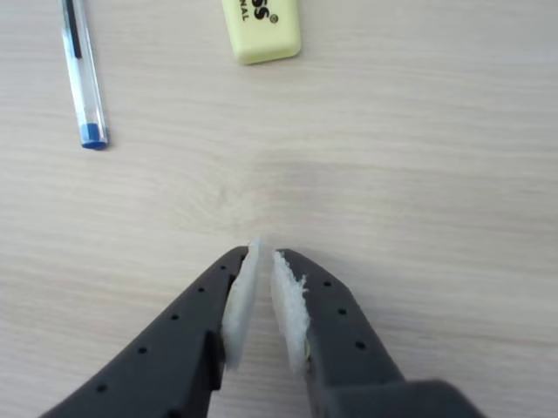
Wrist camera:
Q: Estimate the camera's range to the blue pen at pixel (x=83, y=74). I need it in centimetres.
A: 14.0
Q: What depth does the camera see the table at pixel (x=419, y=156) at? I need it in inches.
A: 5.1
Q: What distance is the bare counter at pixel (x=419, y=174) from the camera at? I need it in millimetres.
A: 128
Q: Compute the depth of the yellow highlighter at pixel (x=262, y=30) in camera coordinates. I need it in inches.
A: 4.9
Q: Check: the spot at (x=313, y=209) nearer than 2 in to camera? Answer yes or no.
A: No.
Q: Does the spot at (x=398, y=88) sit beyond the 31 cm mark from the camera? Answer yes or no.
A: No.
